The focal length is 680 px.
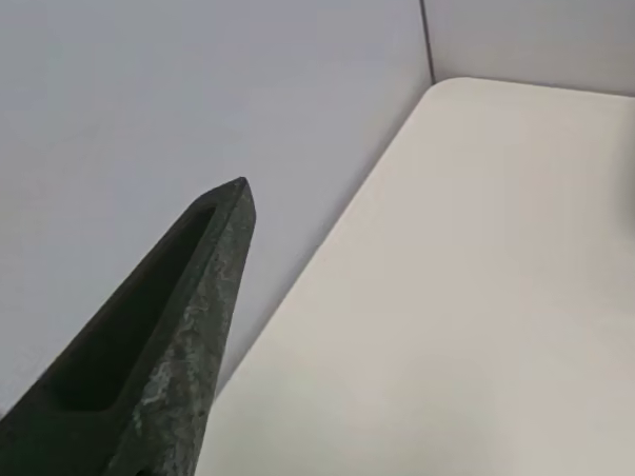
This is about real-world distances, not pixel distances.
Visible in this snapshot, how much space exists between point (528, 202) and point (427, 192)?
7.2 cm

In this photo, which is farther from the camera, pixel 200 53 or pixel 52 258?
pixel 200 53

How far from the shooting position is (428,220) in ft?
1.47

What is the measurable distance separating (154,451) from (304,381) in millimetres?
303

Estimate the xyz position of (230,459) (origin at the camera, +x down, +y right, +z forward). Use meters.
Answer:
(0.111, -0.042, 0.358)

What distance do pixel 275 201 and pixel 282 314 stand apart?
0.07 m

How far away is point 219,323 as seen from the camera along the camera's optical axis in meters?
0.10

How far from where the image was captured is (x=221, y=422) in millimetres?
376

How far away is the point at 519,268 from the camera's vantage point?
39.8 centimetres

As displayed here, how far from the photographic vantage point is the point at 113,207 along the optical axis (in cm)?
30.4

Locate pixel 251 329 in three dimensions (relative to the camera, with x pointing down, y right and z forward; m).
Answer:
(0.053, -0.036, 0.414)

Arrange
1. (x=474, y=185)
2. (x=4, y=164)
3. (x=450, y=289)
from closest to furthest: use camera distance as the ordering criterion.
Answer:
(x=4, y=164) < (x=450, y=289) < (x=474, y=185)

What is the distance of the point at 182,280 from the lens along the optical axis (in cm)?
9.6

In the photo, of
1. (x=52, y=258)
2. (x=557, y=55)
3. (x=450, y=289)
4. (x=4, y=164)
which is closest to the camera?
(x=4, y=164)

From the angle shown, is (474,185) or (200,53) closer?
(200,53)

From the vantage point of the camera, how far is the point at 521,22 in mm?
494

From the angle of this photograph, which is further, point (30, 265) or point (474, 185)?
point (474, 185)

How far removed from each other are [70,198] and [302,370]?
161 mm

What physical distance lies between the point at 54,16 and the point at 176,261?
0.20 m

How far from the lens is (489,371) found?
0.35 metres

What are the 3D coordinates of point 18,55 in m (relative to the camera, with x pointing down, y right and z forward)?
(-0.063, -0.100, 0.254)

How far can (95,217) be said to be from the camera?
0.976 ft

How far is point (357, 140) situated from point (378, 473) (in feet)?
0.78
